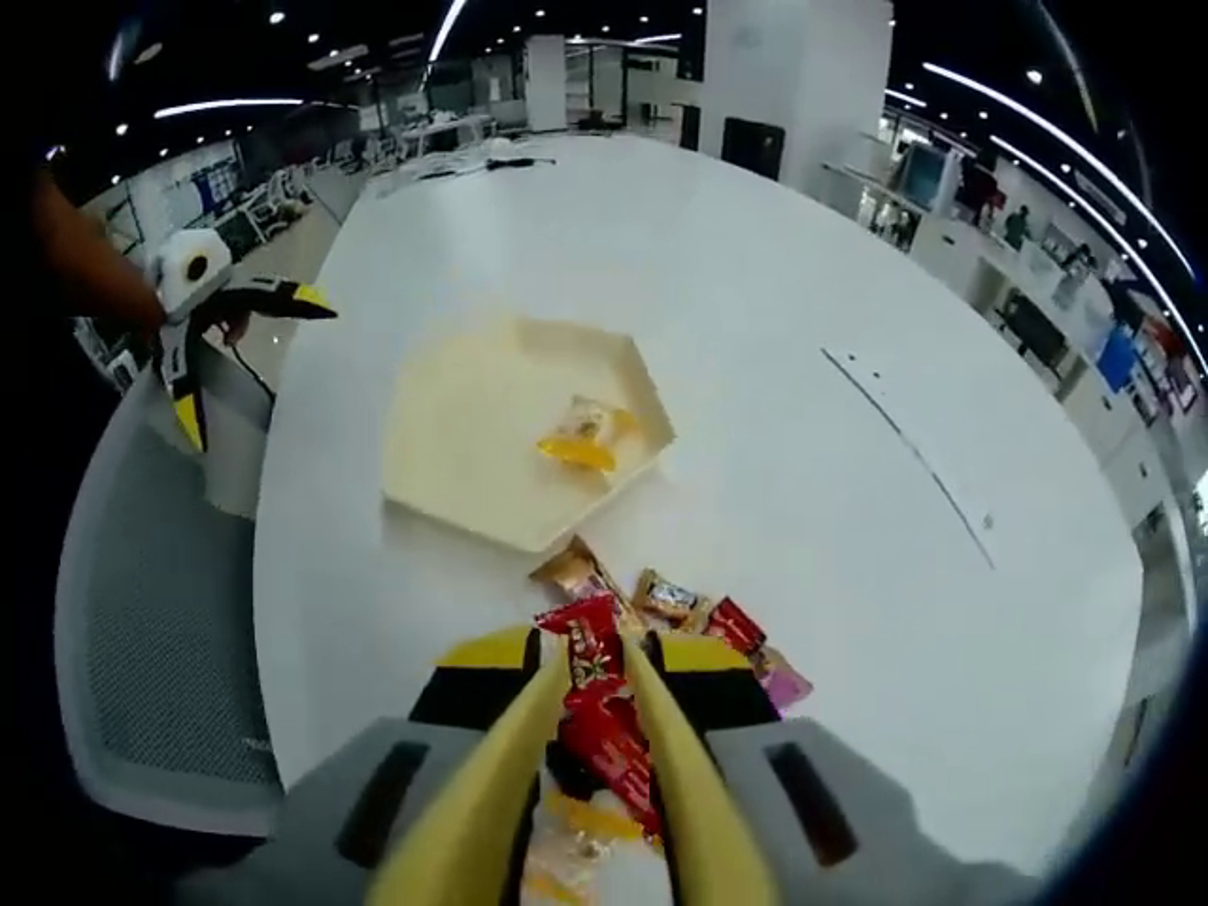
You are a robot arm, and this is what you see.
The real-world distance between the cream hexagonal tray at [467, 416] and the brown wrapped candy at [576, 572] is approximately 0.161 meters.
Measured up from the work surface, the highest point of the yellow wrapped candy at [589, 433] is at 0.031 meters.
